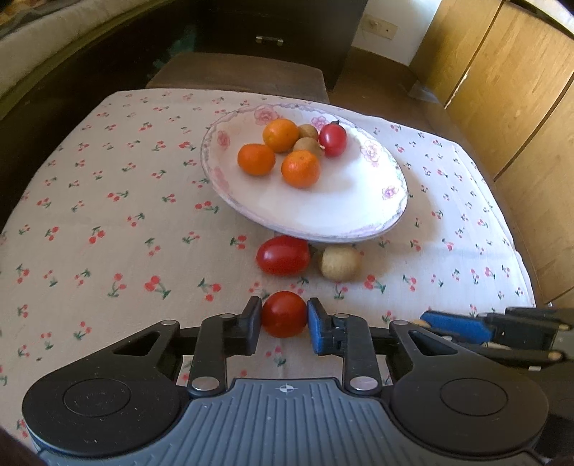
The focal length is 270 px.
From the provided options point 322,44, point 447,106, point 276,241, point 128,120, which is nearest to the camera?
point 276,241

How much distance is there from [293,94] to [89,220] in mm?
318

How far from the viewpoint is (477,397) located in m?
0.045

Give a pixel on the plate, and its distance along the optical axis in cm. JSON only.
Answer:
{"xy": [359, 215], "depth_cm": 22.8}

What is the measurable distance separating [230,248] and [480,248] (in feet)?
0.900

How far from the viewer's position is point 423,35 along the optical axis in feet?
3.019

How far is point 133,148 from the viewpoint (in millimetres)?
232

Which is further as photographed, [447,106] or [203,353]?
[447,106]

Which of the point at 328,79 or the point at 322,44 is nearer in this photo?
the point at 322,44

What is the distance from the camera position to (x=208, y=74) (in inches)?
13.74

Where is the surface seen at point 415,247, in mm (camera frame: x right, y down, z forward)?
(122, 5, 234)

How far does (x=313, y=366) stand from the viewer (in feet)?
0.529

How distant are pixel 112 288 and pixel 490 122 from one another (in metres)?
1.049

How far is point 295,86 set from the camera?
369 mm

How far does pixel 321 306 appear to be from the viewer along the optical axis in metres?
0.131

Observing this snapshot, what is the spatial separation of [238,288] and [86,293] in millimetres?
112

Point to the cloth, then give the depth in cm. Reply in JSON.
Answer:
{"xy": [108, 215], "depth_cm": 18.4}

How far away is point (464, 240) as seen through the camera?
0.257 meters

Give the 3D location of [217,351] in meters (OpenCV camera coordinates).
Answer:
(-0.021, 0.034, 0.077)
